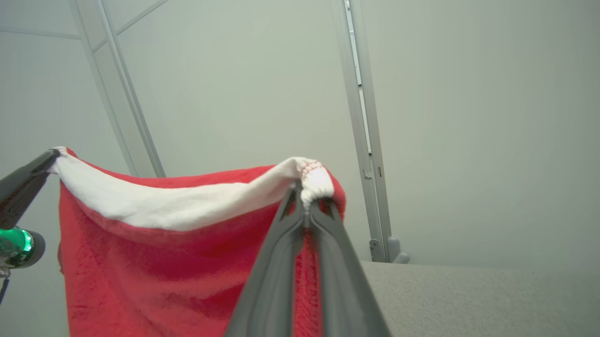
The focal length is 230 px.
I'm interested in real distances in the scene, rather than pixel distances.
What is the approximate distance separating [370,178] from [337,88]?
0.994ft

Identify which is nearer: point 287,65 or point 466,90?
point 466,90

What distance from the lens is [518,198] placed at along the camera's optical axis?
1.961 feet

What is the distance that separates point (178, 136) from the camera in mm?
1011

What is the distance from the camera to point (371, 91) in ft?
2.21

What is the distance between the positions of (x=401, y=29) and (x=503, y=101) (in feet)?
1.04

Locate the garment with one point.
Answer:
[164,262]

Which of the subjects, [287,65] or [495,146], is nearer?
[495,146]

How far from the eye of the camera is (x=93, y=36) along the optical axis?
3.215 feet

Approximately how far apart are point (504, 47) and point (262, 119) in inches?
27.60

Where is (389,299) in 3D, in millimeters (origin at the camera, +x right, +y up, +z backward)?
(163, -241, -415)

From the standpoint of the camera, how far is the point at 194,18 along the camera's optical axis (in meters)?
0.81

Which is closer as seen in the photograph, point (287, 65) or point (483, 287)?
point (483, 287)

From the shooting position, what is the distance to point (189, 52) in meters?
0.86

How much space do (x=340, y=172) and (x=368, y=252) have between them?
0.32 m

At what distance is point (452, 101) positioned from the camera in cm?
60.4

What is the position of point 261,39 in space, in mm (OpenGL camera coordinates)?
(-124, 416, -743)

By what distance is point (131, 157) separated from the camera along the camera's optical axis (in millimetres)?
1030
